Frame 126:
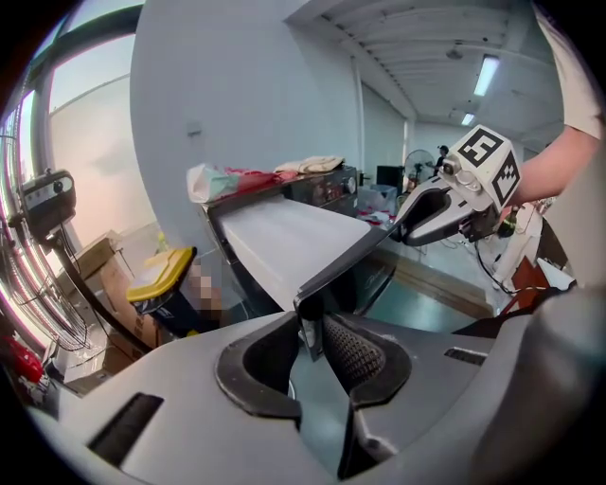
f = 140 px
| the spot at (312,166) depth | 46 centimeters |
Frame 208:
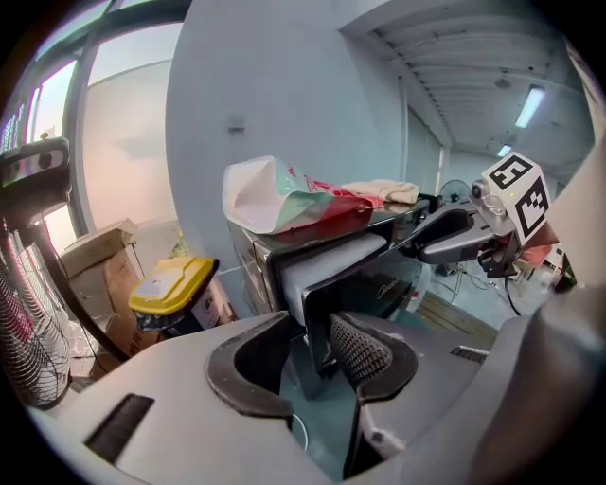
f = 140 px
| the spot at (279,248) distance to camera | 12 centimeters |
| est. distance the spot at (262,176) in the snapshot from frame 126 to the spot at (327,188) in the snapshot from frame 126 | 22 centimeters |
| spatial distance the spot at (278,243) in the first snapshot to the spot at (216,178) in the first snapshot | 21 centimeters |
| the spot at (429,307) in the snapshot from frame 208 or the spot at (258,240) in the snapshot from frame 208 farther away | the spot at (429,307) in the snapshot from frame 208 |
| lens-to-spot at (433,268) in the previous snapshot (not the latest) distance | 130 centimeters |
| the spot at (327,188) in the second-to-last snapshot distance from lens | 46 centimeters |
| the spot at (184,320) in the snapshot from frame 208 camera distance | 44 centimeters |
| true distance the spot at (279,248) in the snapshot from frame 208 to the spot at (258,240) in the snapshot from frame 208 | 4 centimeters |
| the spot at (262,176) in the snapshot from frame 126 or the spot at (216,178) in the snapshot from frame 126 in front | the spot at (216,178) in the snapshot from frame 126 |
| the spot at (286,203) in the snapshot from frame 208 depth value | 12 centimeters |
